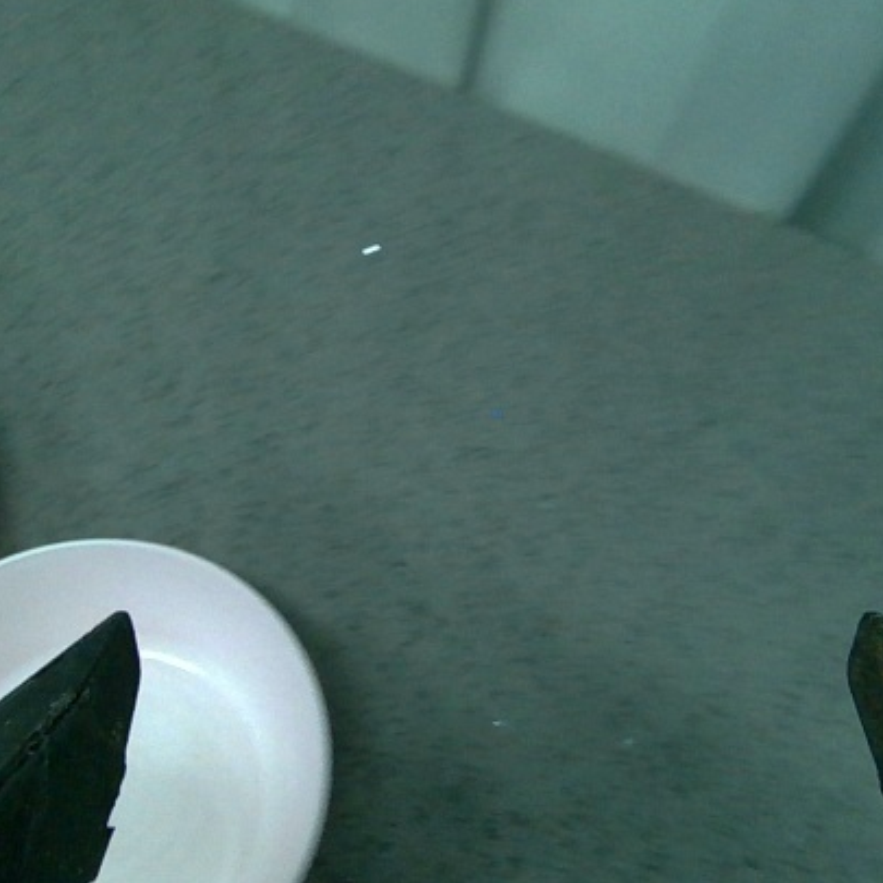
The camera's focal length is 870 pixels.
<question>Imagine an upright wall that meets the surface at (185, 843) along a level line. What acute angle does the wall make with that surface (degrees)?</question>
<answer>86 degrees</answer>
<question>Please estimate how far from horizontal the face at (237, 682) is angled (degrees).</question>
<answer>54 degrees</answer>
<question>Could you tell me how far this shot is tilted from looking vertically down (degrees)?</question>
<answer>31 degrees</answer>
